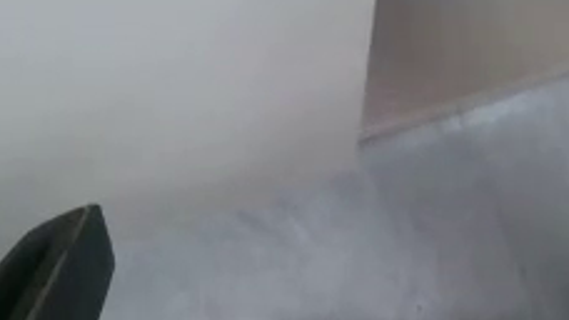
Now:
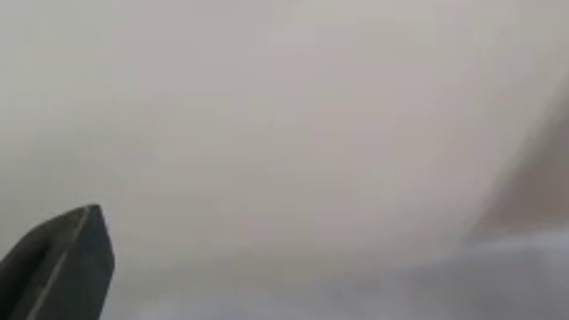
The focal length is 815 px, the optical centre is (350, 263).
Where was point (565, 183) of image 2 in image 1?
[466, 53]
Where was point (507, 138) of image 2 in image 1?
[340, 13]
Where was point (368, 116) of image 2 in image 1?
[134, 18]
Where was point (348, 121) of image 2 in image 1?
[113, 29]
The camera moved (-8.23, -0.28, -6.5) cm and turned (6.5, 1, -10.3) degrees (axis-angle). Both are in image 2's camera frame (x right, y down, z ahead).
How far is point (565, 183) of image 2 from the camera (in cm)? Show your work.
Same point in image 1: (466, 53)
Lens distortion: small
Without the rotation = (466, 53) rotated by (-6.5, -1, 10.3) degrees = (476, 171)
Parallax in x = 476 - 565 = -89 px
Pixels from centre = 476 - 350 = 126 px
Depth = (focal length * move right - pixels from centre * move ahead) / parallax = (815 * (-8.23) - 126 * (-6.5)) / (-89) = (-6707.45 - (-819)) / (-89) = -5888.45 / (-89) = 66.2 cm
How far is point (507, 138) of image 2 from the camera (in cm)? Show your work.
Same point in image 1: (340, 13)
Lens distortion: small
Without the rotation = (340, 13) rotated by (-6.5, -1, 10.3) degrees = (362, 112)
Parallax in x = 362 - 507 = -145 px
Pixels from centre = 362 - 350 = 12 px
Depth = (focal length * move right - pixels from centre * move ahead) / parallax = (815 * (-8.23) - 12 * (-6.5)) / (-145) = (-6707.45 - (-78)) / (-145) = -6629.45 / (-145) = 45.7 cm
